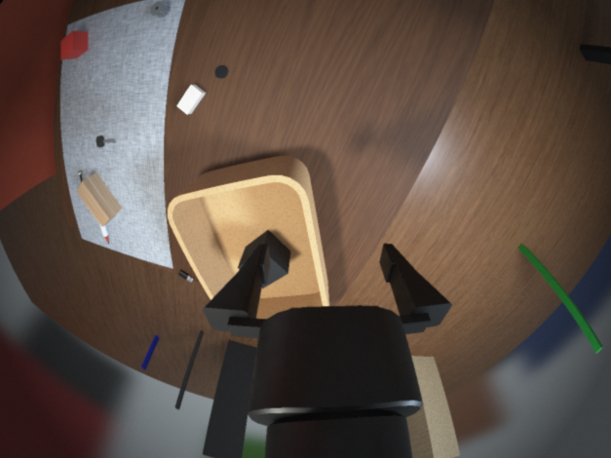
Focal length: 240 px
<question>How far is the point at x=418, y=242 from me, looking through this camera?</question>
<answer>approx. 1.374m</answer>
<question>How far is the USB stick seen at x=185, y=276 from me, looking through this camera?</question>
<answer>approx. 0.436m</answer>
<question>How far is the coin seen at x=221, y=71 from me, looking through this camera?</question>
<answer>approx. 0.252m</answer>
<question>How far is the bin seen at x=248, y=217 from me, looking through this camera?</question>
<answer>approx. 0.367m</answer>
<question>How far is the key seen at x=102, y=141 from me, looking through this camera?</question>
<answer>approx. 0.290m</answer>
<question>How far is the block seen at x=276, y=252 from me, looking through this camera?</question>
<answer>approx. 0.357m</answer>
